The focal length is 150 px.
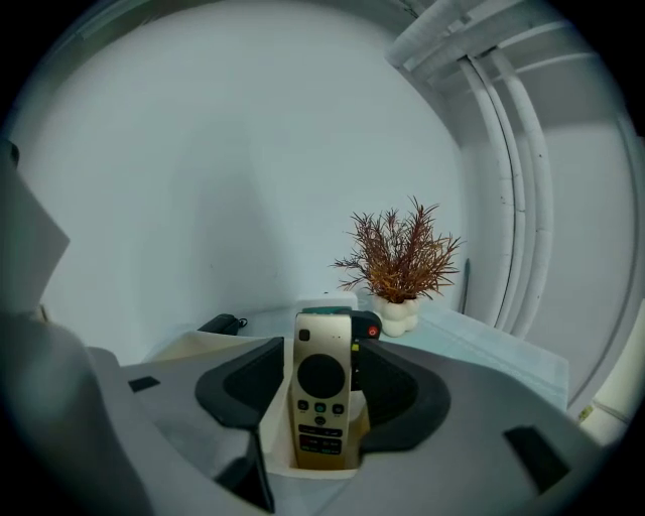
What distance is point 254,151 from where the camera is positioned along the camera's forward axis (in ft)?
1.242

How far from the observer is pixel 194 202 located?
35.5 cm

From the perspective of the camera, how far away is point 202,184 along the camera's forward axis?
13.89 inches

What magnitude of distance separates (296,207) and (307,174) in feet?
0.364

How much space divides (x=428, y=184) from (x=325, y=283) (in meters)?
0.658

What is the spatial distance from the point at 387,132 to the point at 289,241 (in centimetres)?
59.5

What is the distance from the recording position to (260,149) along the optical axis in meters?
0.382

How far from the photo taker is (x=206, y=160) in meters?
0.341

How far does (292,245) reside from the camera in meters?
0.463

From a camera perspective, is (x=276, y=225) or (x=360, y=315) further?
(x=276, y=225)

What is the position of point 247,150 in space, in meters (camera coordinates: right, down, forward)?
(-0.227, -0.339, 0.372)

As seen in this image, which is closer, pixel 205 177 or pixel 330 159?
pixel 205 177

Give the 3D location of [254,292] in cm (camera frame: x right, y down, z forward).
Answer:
(-21.3, 9.5, 44.9)

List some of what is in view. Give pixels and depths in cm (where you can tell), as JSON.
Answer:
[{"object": "red button", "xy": [372, 331], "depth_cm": 12.0}, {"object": "cream remote", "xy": [323, 398]}]

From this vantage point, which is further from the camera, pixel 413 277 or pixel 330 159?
pixel 330 159

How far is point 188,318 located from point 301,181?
58.1 cm

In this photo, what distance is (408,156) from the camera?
528 millimetres

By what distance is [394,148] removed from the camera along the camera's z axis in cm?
50.3
